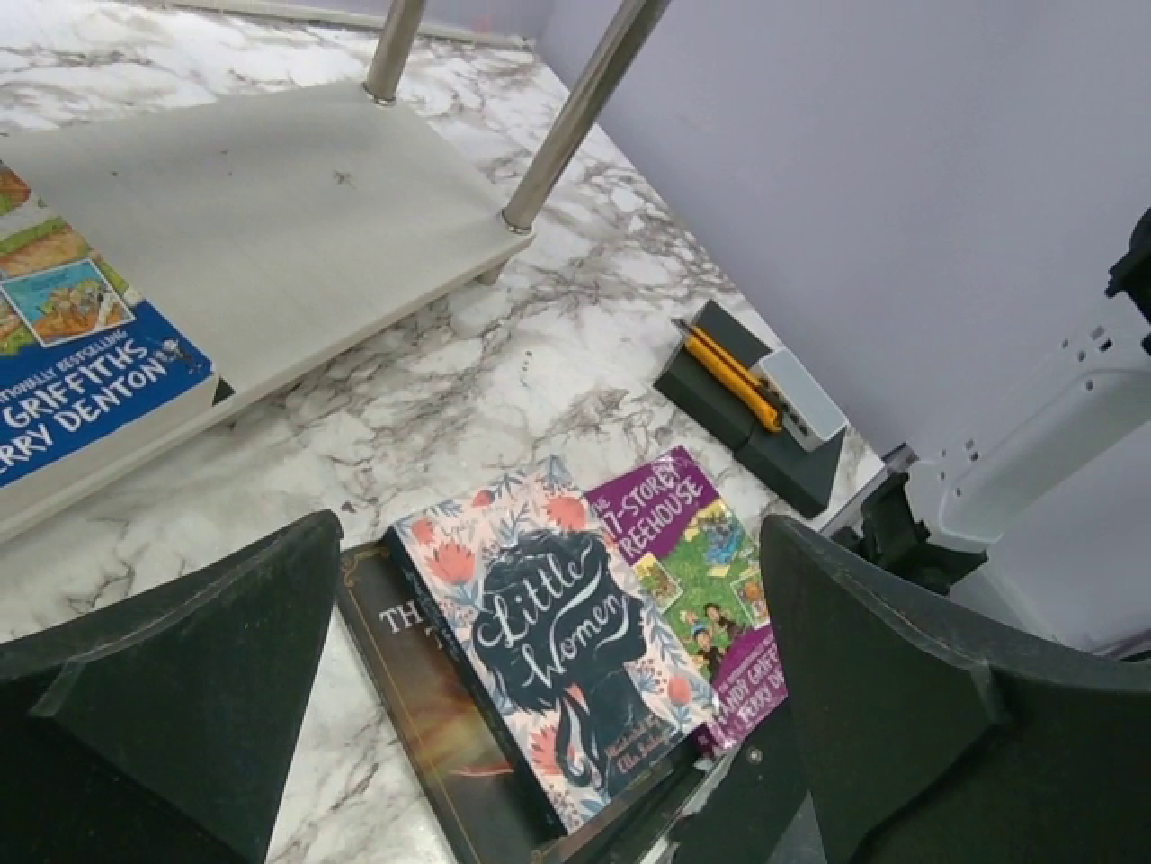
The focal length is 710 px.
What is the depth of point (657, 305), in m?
0.755
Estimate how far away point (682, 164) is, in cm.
90.8
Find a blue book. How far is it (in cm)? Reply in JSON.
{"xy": [101, 377], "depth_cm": 30.2}
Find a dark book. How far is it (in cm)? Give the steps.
Position in the image: (578, 674)
Edge pixels: (459, 499), (642, 774)
Size in the image = √((642 - 459)² + (774 - 499)²) = 330 px
Physical size ≈ 19.6 cm
Depth = focal length × physical size / size in the image = 710 × 19.6 / 330 = 42.2 cm
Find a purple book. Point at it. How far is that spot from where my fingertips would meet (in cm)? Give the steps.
Where the fingertips would meet: at (549, 530), depth ≈ 14.9 cm
Purple book: at (680, 539), depth ≈ 53.5 cm
Ahead = object depth - fingertip depth = 53.5 - 14.9 = 38.6 cm
Right of the fingertips ≈ 8.2 cm
Down from the fingertips ≈ 5.6 cm
Straight-line distance = √(ahead² + right² + down²) = √(38.6² + 8.2² + 5.6²) = 39.9 cm
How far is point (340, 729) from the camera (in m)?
0.369
